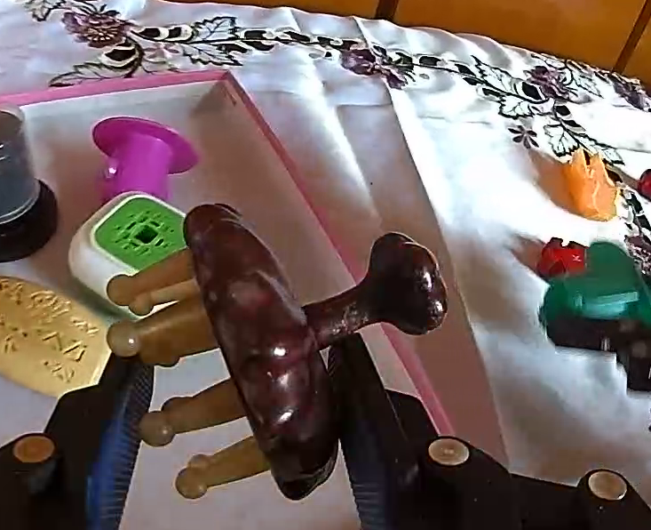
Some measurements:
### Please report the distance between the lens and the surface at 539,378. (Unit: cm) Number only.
28.2

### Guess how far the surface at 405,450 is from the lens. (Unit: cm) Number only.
8.0

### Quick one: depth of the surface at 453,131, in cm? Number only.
41.3

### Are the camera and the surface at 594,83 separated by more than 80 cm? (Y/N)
N

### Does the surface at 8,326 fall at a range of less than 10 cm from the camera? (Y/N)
N

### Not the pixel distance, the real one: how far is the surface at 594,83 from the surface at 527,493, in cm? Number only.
61.0

